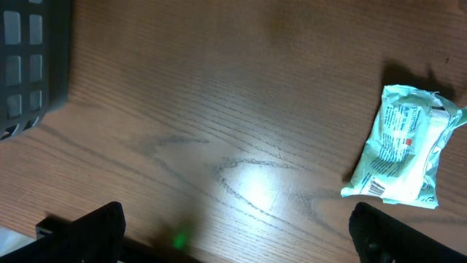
the packet at pixel [419, 117] separation from fingertips ... 195 mm
